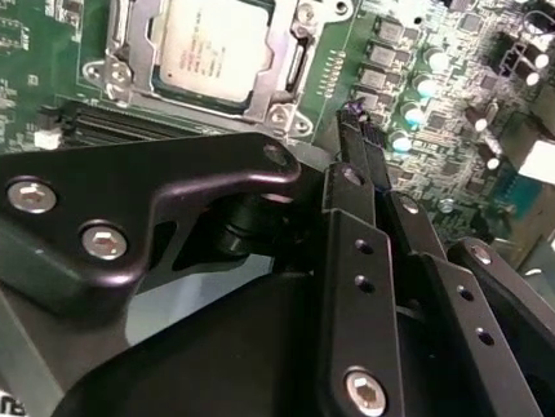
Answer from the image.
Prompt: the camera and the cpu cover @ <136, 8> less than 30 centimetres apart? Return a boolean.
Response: true

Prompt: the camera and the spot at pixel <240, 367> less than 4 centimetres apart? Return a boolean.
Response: false

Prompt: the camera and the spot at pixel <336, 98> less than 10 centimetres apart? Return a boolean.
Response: false

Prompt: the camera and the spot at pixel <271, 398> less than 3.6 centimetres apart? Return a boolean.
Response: false

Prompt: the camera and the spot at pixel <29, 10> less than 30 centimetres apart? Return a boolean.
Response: true

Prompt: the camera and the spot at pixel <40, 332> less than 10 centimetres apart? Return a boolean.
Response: true

